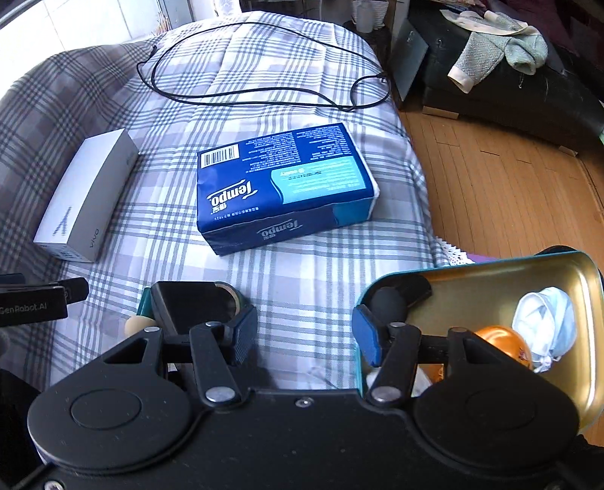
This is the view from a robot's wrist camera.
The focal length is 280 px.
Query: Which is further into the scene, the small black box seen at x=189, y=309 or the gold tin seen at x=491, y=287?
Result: the gold tin
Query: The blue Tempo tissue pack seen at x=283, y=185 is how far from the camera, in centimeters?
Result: 23.6 cm
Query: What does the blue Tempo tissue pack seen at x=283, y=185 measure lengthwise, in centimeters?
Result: 15.5 cm
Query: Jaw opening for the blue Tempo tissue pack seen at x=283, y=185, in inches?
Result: 4.1 in
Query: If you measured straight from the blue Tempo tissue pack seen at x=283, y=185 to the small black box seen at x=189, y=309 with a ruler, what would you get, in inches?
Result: 5.0 in
